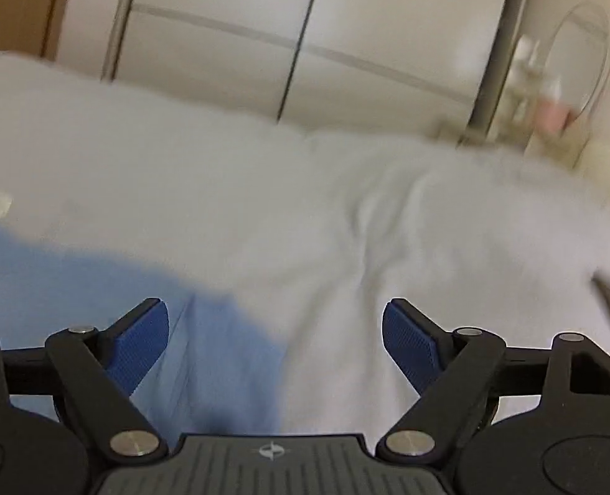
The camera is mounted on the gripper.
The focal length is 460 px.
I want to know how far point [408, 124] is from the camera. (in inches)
The camera is 77.4 inches from point [408, 124].

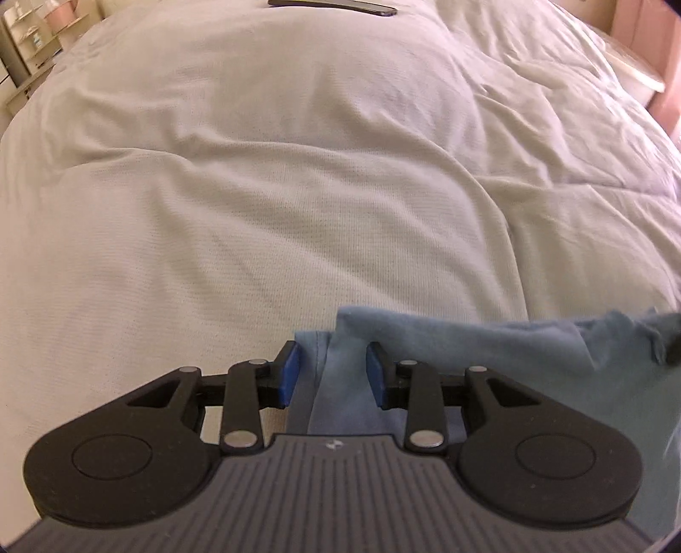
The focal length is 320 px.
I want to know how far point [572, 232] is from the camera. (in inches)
The camera is 7.7 inches from point [572, 232].

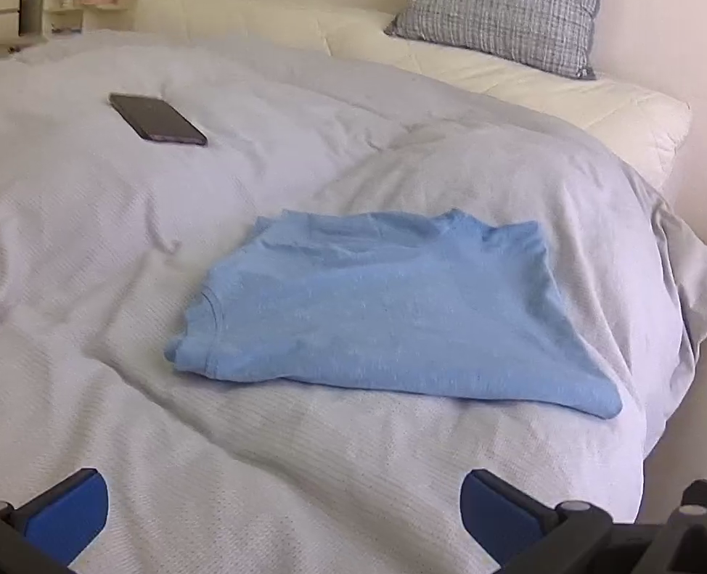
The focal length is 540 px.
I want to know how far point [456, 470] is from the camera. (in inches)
The camera is 10.7 inches from point [456, 470].

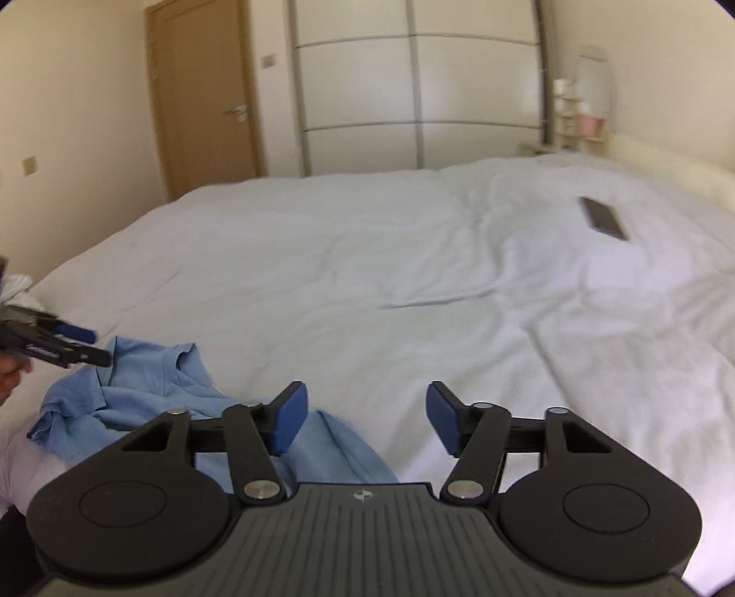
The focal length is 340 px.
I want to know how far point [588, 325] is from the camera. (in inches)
The camera is 13.7 inches from point [588, 325].

